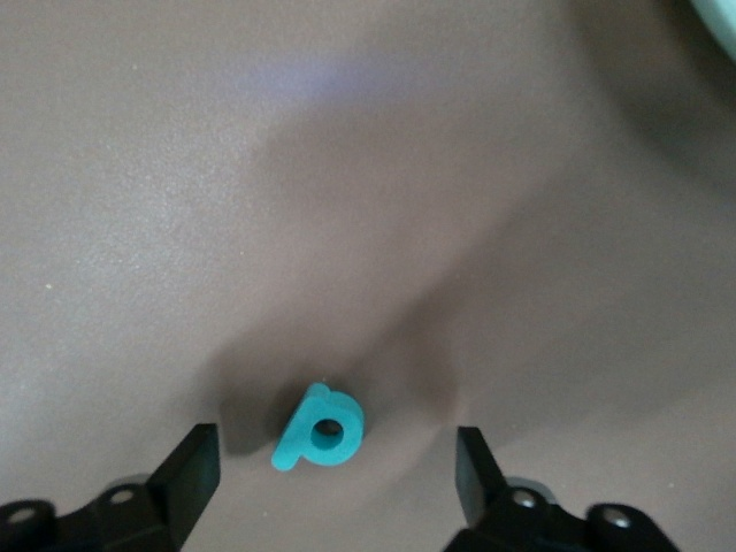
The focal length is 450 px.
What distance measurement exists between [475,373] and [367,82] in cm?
9.9

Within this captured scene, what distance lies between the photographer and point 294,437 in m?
0.148

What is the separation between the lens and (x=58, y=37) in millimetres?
124

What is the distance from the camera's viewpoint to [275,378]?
0.497 feet

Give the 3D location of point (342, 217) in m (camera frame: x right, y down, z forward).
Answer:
(-0.009, -0.019, 0.138)

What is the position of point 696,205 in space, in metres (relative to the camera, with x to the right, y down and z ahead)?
(0.101, -0.023, 0.137)

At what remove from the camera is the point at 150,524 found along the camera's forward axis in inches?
3.68

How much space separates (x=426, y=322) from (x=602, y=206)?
6.6cm

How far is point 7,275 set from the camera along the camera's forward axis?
142mm

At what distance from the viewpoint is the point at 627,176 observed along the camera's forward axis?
135 mm

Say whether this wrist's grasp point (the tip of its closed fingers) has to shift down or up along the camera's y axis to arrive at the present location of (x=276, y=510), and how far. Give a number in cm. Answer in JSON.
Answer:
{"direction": "down", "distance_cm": 2.7}

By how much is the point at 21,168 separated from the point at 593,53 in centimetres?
17.2

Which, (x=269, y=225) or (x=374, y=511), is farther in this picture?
(x=374, y=511)

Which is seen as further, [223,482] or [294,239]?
[223,482]

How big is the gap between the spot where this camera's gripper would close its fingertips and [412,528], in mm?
45

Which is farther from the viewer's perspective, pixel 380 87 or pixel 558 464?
pixel 558 464

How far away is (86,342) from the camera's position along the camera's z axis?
148mm

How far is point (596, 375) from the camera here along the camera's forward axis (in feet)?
0.499

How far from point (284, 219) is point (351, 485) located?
0.100m

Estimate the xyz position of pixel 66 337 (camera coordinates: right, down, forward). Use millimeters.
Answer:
(-102, 20, 147)

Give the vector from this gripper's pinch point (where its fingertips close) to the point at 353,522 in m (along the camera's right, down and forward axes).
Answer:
(0.004, 0.033, 0.003)

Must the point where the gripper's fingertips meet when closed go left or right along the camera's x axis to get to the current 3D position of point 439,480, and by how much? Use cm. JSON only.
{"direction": "right", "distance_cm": 3.6}

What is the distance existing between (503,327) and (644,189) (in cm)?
6.1

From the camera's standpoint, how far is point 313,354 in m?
0.149

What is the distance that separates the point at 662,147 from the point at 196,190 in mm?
141
